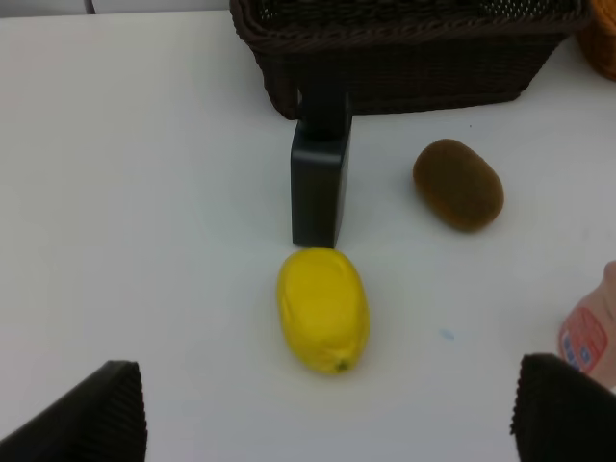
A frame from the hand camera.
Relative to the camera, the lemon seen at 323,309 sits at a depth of 36.3 centimeters.
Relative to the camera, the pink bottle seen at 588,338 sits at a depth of 35.9 centimeters.
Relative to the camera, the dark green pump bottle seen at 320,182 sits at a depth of 36.7 centimeters.
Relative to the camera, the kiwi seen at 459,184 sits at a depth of 45.6 centimeters.
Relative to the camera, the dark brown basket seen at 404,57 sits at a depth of 47.1 centimeters.
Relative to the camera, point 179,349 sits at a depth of 38.8 centimeters.
